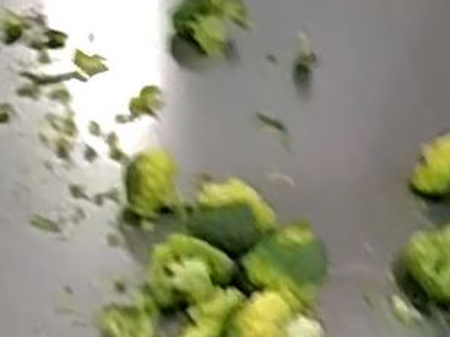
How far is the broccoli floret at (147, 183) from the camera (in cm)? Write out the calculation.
Edges: (150, 148), (150, 219)
Physical size ≈ 4.5 cm
Size in the image = 219 − 148 = 71 px
Focal length ≈ 1040 px
Distance = focal length × physical size / size in the image = 1040 × 4.5 / 71 = 65.9 cm
